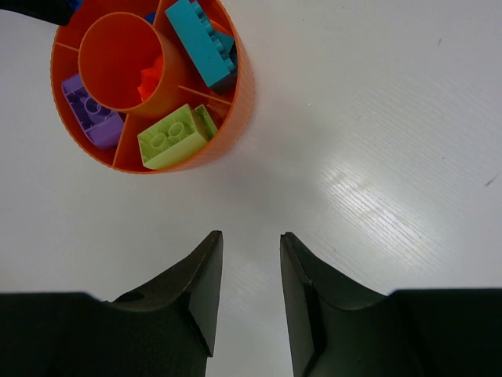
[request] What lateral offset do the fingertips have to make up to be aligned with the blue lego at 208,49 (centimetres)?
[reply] 3.0 cm to the left.
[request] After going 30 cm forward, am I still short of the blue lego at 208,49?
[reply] No.
